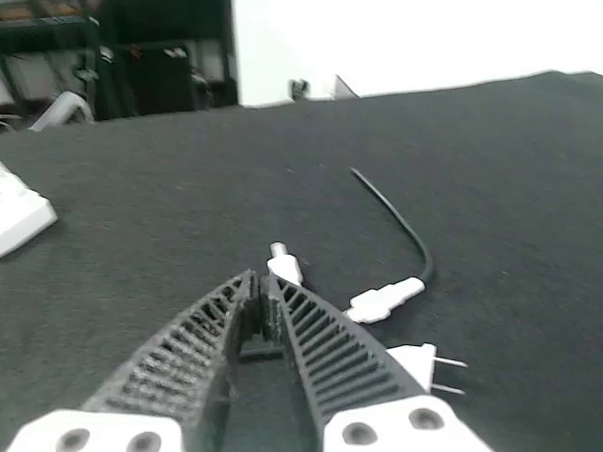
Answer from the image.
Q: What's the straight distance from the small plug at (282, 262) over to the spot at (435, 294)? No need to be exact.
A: 9cm
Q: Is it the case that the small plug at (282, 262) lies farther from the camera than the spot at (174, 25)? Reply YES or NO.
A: NO
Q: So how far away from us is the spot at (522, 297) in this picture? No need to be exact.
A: 26cm
